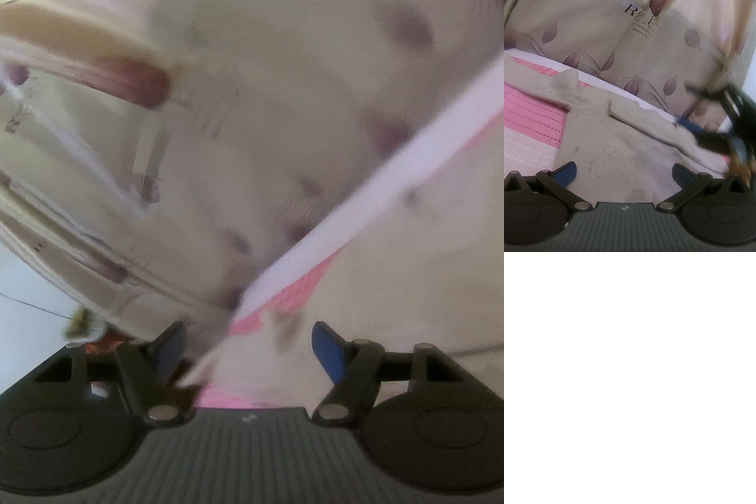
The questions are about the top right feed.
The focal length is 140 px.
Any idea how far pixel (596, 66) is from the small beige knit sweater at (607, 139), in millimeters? approximately 357 millimeters
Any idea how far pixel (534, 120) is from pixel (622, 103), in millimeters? approximately 237 millimeters
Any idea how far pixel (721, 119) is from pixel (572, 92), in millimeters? approximately 728 millimeters
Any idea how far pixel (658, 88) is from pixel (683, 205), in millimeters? approximately 540 millimeters
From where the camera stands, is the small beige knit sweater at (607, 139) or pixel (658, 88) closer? the small beige knit sweater at (607, 139)
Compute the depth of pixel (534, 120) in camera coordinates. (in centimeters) approximately 17.2 centimeters
